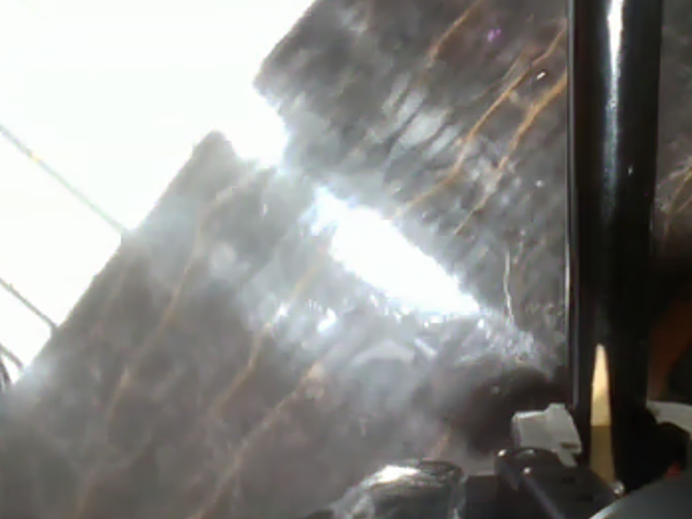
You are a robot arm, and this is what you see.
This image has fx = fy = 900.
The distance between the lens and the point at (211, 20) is 362 millimeters.
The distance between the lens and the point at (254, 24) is 359 millimeters.
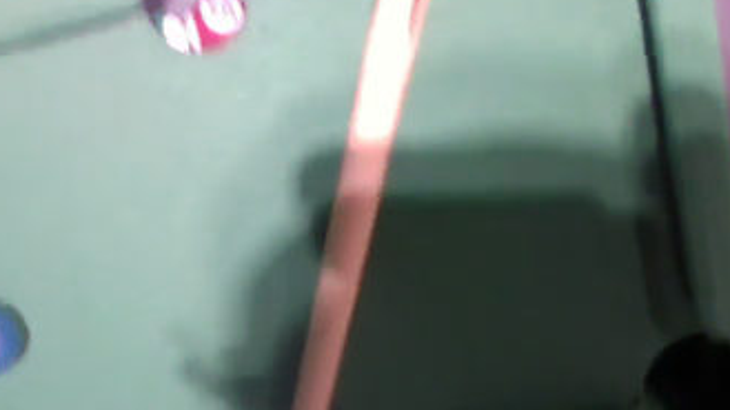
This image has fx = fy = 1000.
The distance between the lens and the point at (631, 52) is 356 millimeters.
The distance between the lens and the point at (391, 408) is 371 millimeters.
